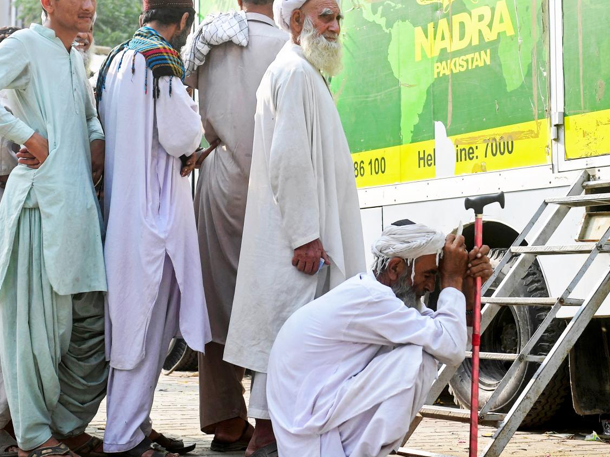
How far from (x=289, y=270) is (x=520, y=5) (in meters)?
2.25

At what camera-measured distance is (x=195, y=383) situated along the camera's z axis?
8.08 meters

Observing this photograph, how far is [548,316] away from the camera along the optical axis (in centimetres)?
450

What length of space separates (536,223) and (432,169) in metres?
0.84

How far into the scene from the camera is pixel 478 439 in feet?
18.0

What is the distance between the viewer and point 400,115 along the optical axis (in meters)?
6.10

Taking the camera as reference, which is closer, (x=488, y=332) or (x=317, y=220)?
(x=317, y=220)

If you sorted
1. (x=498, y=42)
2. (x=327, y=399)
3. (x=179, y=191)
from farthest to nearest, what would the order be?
(x=498, y=42)
(x=179, y=191)
(x=327, y=399)

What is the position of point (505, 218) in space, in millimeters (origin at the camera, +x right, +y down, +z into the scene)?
(1128, -57, 5535)

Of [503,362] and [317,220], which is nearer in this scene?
[317,220]

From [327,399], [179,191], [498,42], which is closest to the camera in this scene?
[327,399]

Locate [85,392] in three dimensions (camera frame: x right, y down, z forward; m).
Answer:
(-0.94, 0.70, 4.12)

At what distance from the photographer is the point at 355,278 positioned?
3678 millimetres

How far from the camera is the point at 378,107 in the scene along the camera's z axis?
6.24 m

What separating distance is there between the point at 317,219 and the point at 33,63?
4.46 ft

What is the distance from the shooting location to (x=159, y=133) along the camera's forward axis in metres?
4.16

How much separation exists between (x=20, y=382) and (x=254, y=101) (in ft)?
5.63

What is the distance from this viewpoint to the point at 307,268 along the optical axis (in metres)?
4.05

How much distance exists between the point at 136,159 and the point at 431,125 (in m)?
2.35

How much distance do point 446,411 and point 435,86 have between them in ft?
7.22

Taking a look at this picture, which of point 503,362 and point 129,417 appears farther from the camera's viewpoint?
point 503,362

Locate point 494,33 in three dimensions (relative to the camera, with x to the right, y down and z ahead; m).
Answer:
(1.06, -1.09, 5.49)

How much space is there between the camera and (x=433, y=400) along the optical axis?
465 cm
